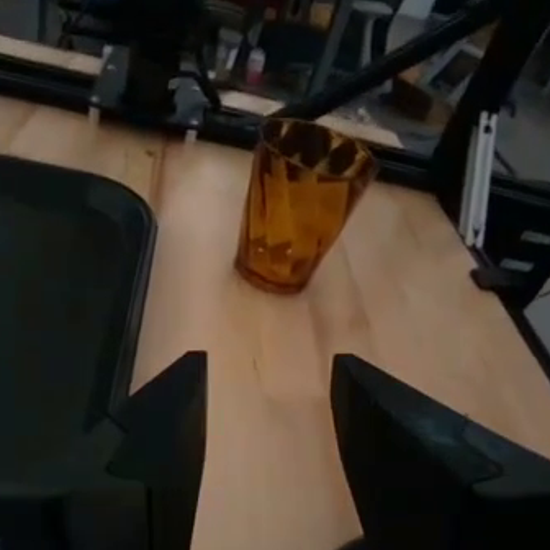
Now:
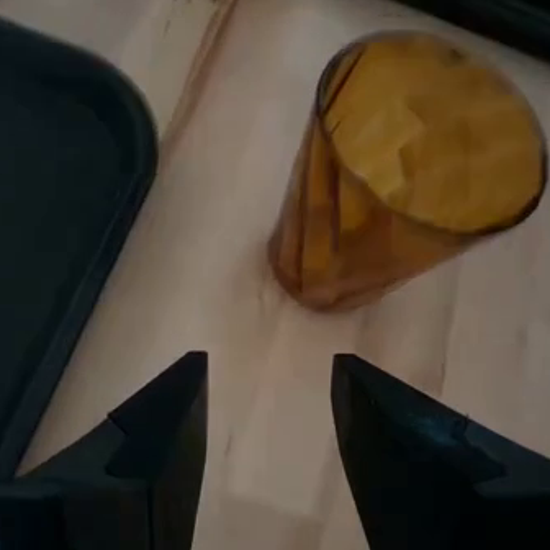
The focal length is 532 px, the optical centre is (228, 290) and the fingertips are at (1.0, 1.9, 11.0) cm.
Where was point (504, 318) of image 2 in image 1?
[388, 288]
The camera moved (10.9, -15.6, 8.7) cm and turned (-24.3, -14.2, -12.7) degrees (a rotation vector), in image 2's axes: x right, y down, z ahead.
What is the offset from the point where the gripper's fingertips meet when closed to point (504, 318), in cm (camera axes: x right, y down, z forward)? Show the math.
Same point in image 1: (388, 288)
Lens distortion: small
Without the rotation = (388, 288) rotated by (24.3, 14.2, 12.7) degrees = (594, 95)
Shift in y = 95 - 318 = -223 px
Pixels from centre = 95 - 290 = -195 px
Depth = (focal length · move down - pixels from centre · move ahead) / shift = (532 · (-15.6) - (-195) · 8.7) / (-223) = (-8299.2 - (-1696.5)) / (-223) = -6602.7 / (-223) = 29.6 cm
Right of the camera = (x - centre x) · depth / focal length = (504 - 228) · 29.6 / 532 = 15.4 cm
Down from the camera = (y - centre y) · depth / focal length = (318 - 290) · 29.6 / 532 = 1.6 cm
From the fingertips = (right, down, depth) - fingertips = (15.4, 1.6, 29.6) - (1.0, 1.9, 11.0) = (14.4, -0.3, 18.6) cm
Between the fingers? no
